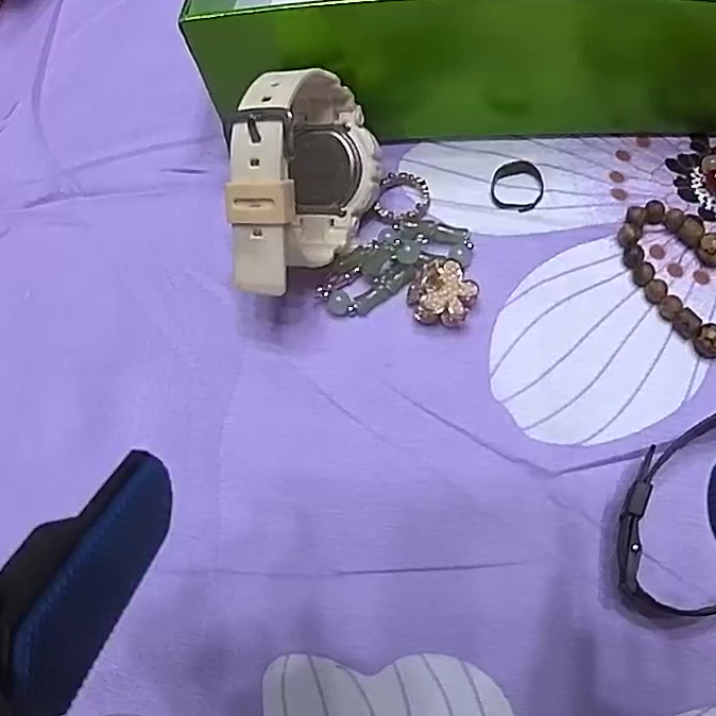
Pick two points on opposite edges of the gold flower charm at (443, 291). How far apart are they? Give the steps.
Real size ≈ 2.3 cm
Endpoints: (426, 324), (458, 263)
Size in the image = √((458 - 426)² + (324 - 263)²) = 69 px
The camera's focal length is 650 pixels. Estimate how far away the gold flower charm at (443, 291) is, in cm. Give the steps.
Depth = focal length × real size / size in the image = 650 × 2.3 / 69 = 21.7 cm
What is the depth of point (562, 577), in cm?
18.0
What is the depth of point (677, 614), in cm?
16.9
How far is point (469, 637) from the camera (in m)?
0.172
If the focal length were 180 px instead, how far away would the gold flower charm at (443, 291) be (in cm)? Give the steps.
Depth = focal length × real size / size in the image = 180 × 2.3 / 69 = 6.0 cm
